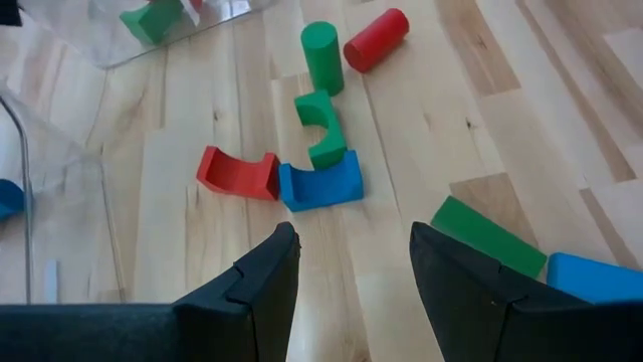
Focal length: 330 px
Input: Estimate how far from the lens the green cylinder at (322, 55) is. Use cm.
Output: Roughly 26.1cm from the viewpoint.
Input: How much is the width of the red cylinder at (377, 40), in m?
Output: 0.032m, roughly.
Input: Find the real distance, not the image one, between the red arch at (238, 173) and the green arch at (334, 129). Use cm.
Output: Around 8.9cm.
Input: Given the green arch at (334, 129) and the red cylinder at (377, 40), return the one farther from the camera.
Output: That would be the red cylinder.
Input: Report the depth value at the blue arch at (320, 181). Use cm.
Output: Approximately 26.1cm.
